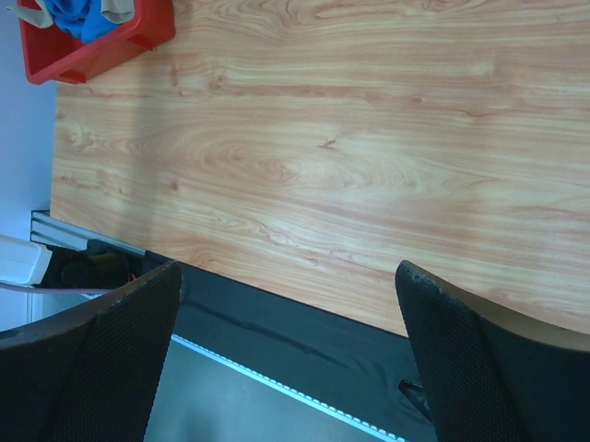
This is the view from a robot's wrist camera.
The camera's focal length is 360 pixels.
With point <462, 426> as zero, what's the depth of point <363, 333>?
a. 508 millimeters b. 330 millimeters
b
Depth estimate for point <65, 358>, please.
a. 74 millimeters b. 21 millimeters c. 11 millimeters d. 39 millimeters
a
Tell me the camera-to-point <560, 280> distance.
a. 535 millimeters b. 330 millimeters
b
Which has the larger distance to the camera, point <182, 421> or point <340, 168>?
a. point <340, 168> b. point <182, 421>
b
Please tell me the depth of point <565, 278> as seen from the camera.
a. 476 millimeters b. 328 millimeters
b
